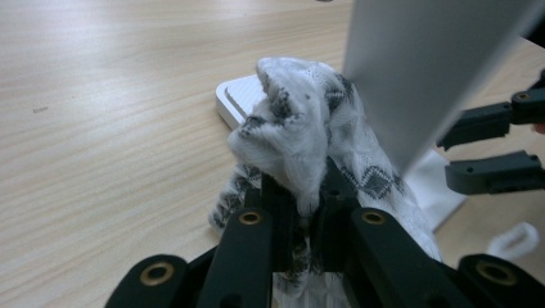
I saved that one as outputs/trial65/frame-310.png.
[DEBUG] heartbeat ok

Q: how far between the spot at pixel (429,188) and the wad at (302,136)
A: About 153 mm, straight-line.
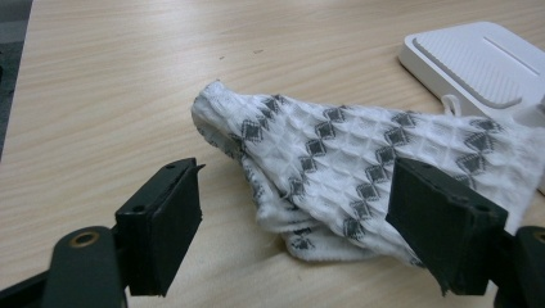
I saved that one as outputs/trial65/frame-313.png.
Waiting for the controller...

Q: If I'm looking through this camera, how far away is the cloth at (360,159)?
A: 144 mm from the camera.
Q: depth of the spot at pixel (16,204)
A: 154 mm, roughly.
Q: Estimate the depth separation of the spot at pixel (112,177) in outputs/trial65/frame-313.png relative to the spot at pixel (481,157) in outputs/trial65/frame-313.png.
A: The spot at pixel (112,177) in outputs/trial65/frame-313.png sits 42 mm further back.
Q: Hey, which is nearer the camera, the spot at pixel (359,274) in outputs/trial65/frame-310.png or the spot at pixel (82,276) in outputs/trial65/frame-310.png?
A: Pretty sure it's the spot at pixel (359,274) in outputs/trial65/frame-310.png.
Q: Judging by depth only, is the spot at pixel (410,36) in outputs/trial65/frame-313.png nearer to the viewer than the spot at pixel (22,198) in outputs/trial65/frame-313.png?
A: no
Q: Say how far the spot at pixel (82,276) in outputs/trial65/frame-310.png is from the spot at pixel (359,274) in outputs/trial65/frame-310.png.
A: They're about 135 mm apart.
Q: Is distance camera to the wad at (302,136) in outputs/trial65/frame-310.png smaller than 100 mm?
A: yes
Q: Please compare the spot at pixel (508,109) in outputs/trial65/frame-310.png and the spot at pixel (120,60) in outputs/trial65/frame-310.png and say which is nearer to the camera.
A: The spot at pixel (508,109) in outputs/trial65/frame-310.png.
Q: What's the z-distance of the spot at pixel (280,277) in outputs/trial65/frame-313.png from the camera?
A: The spot at pixel (280,277) in outputs/trial65/frame-313.png sits about 139 mm away.
